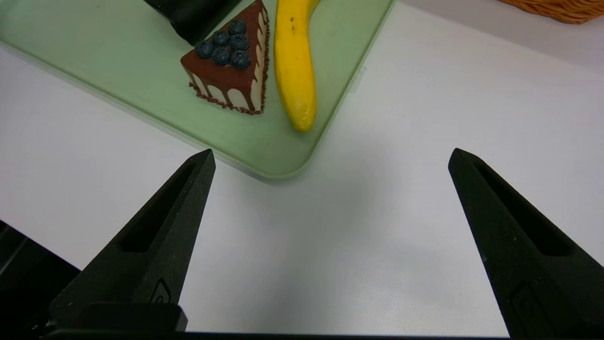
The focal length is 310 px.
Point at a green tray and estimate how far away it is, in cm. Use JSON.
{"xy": [105, 40], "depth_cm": 31.9}
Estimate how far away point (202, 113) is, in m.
0.29
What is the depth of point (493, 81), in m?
0.28
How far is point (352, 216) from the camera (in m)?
0.26
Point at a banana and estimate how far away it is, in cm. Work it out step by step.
Position in the image: (294, 72)
Edges: (274, 64), (312, 65)
Apparent span = √((312 − 274)² + (65 − 64)²) = 38 px
True span ≈ 3.2 cm
Distance = focal length × true span / apparent span = 310 × 3.2 / 38 = 26.1 cm
